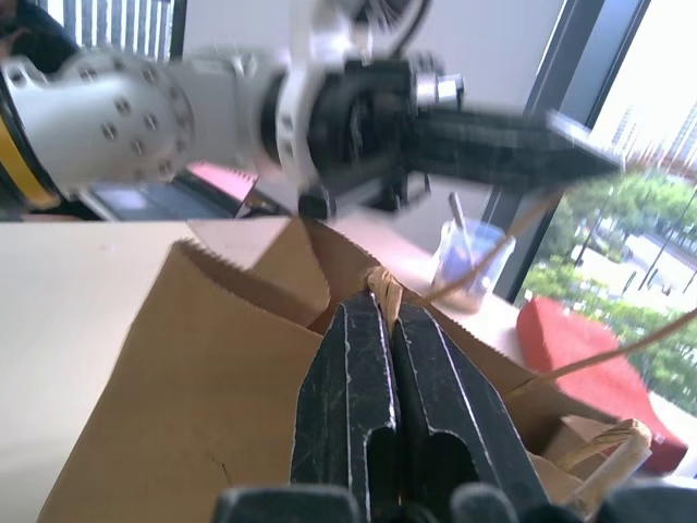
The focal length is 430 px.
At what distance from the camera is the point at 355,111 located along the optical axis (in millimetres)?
165

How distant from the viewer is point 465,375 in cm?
6.9

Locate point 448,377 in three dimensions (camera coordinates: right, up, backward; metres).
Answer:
(0.016, -0.018, -0.067)

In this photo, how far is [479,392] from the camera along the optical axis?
66mm

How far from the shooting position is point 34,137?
0.18 m

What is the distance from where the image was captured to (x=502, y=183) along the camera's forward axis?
5.96 inches

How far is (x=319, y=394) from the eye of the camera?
65mm

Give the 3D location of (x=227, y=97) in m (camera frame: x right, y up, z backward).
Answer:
(-0.055, 0.076, -0.195)

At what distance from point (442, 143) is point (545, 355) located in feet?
1.26

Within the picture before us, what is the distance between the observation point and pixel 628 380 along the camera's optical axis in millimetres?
457

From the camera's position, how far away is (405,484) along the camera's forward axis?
6.1 centimetres

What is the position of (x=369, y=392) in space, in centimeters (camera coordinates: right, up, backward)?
(0.3, -1.9, -6.2)

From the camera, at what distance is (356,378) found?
0.211 feet

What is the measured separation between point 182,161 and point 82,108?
4.7 cm

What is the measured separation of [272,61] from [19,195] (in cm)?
12.8

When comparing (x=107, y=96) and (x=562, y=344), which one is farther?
(x=562, y=344)

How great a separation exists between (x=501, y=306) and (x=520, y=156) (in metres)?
0.55

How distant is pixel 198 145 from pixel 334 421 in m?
0.18

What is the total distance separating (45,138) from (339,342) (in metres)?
0.18

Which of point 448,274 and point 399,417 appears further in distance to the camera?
point 448,274

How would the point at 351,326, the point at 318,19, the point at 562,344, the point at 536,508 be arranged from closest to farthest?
the point at 536,508 < the point at 351,326 < the point at 318,19 < the point at 562,344

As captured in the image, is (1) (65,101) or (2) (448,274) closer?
(1) (65,101)

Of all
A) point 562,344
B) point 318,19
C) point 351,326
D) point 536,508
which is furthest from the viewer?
point 562,344
